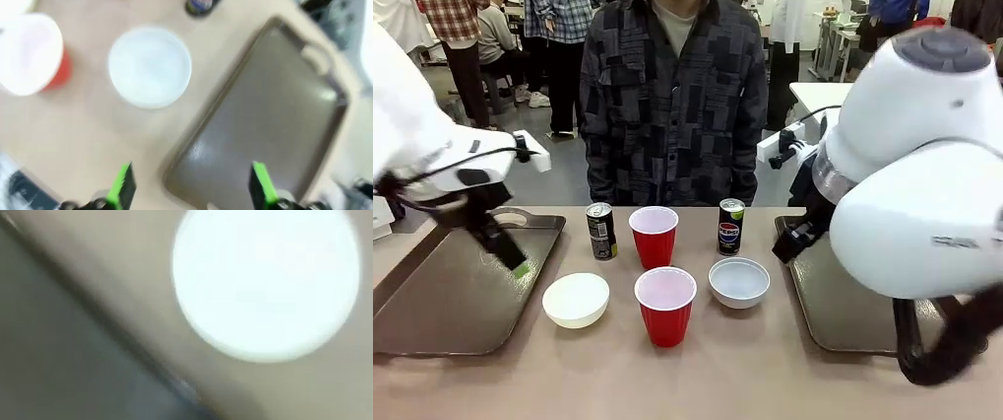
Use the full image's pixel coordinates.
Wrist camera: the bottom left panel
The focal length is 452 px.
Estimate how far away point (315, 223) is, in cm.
24.4
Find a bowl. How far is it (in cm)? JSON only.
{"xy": [265, 263], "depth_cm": 25.8}
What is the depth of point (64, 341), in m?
0.312
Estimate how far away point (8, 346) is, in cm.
31.4
